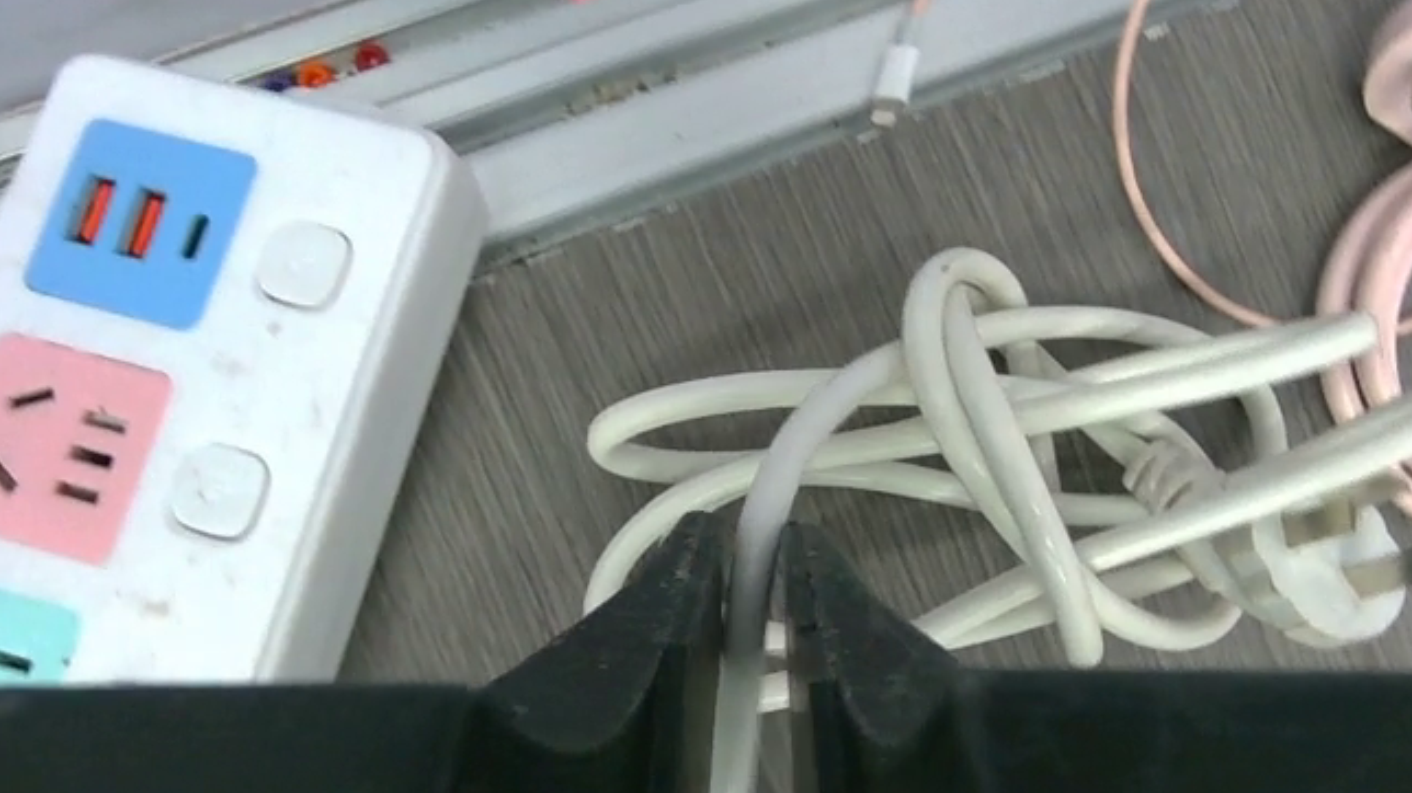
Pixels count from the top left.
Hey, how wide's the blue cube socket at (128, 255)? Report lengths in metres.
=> 0.033 m.
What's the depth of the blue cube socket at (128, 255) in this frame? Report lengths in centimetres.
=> 16.6 cm.
